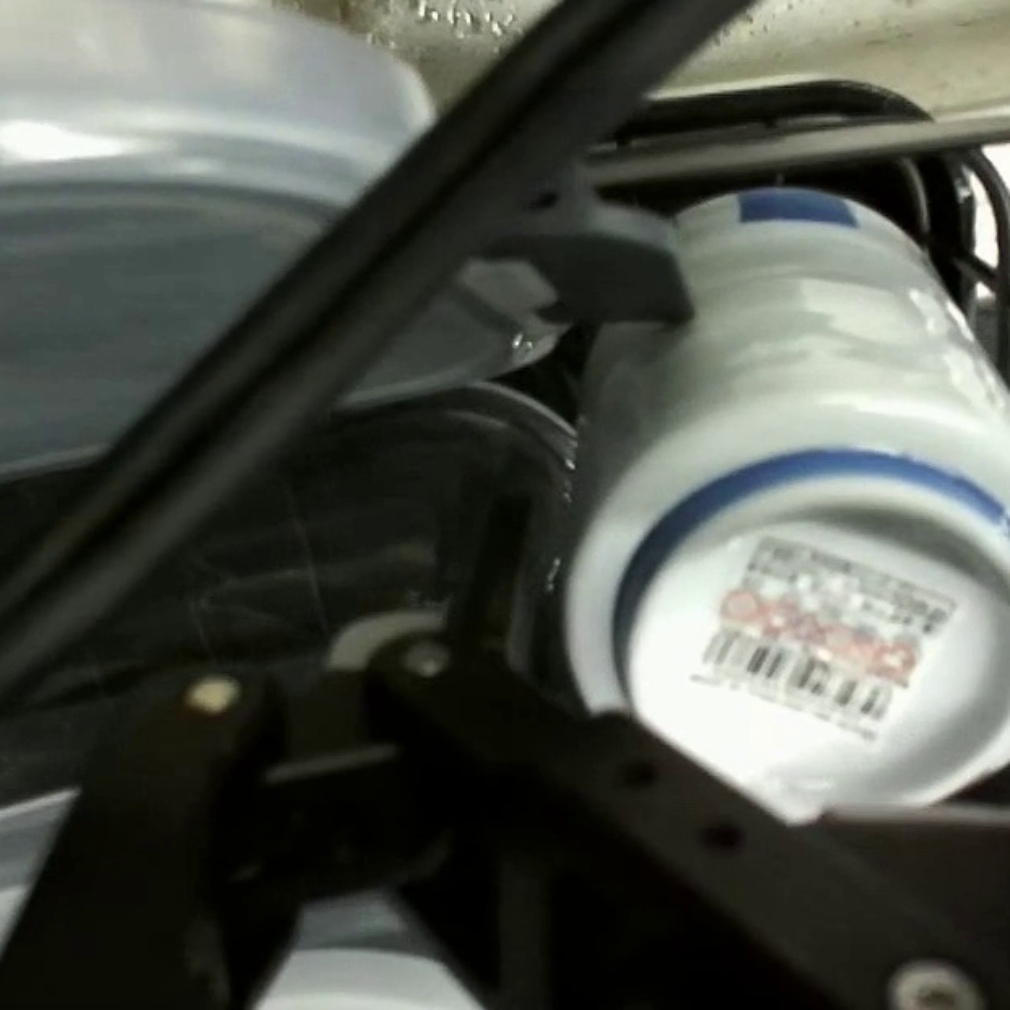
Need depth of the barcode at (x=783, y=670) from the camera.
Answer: 6.2 inches
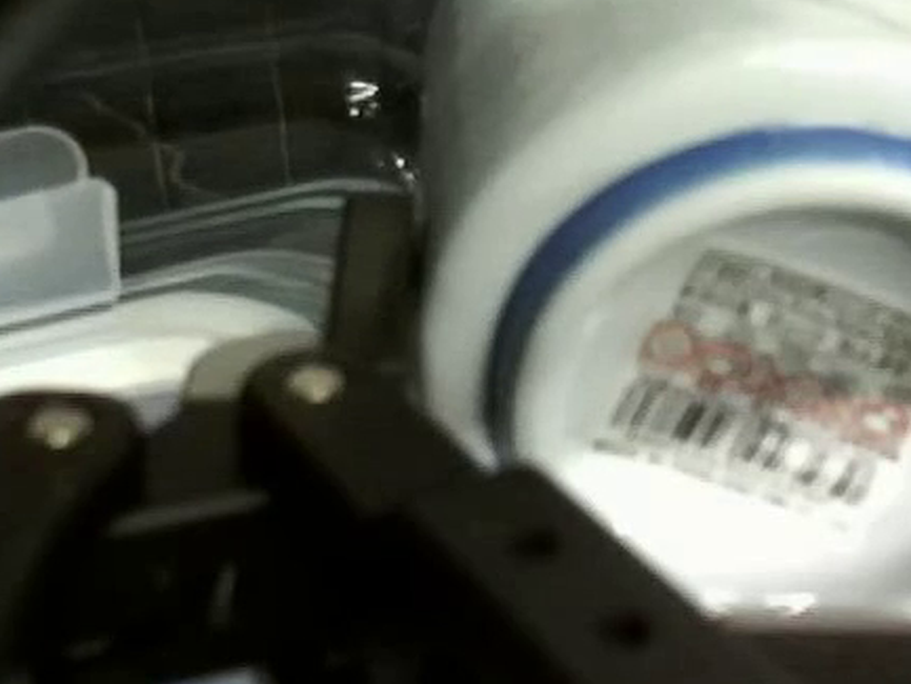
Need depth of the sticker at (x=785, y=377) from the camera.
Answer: 5.6 inches
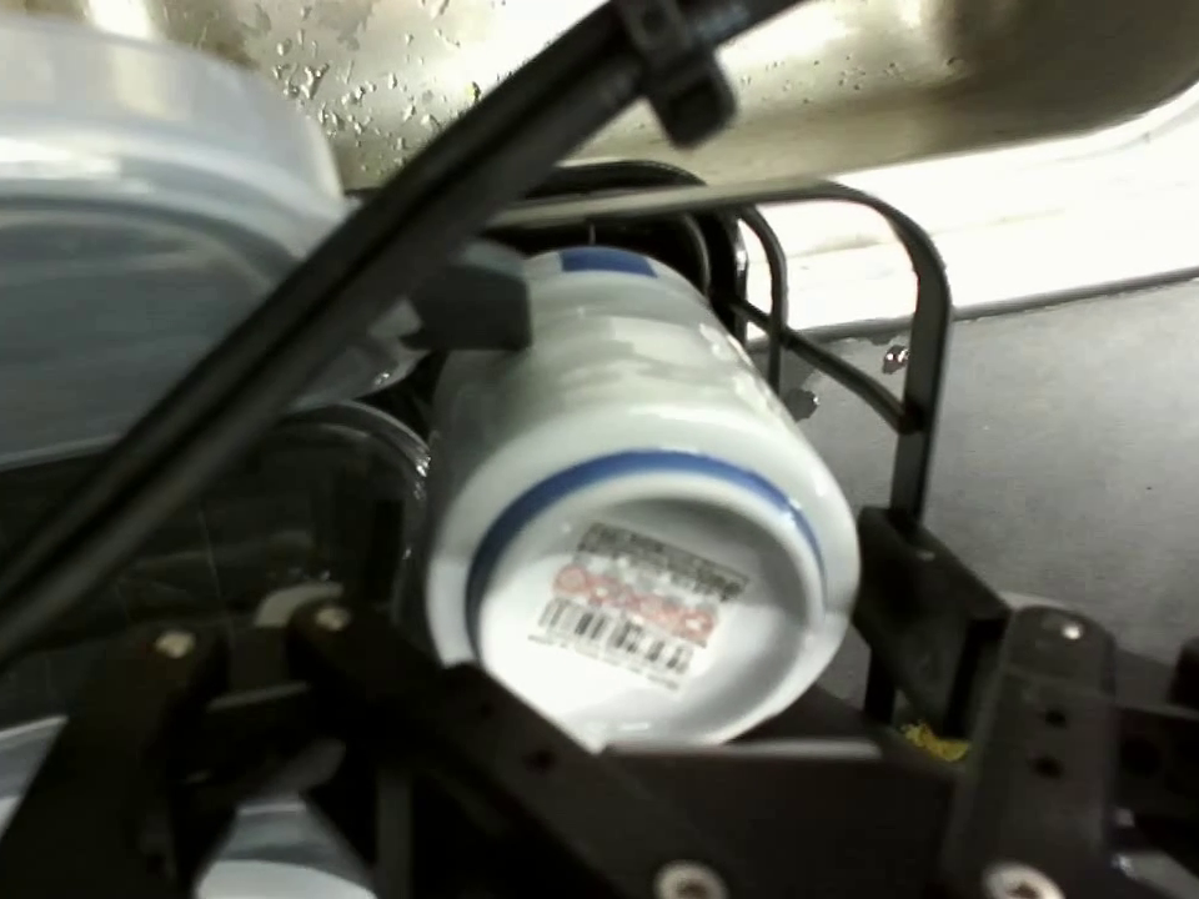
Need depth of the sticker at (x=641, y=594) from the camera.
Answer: 5.6 inches
